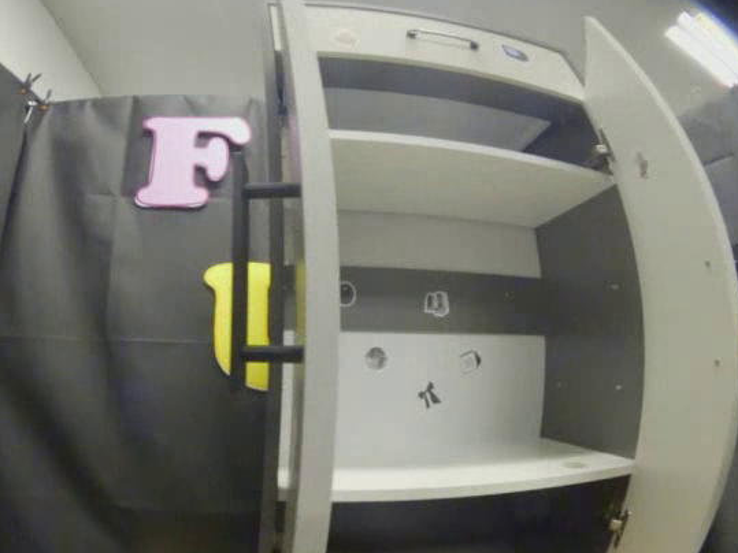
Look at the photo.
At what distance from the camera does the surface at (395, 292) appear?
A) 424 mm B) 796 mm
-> B
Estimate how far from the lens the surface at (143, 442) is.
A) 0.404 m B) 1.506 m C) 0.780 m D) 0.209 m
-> C
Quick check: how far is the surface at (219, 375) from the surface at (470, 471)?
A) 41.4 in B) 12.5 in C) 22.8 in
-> C
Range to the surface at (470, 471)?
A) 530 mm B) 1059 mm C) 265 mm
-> A
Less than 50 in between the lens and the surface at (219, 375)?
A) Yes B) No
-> A
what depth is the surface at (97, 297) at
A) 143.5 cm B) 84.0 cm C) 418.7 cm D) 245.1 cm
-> B
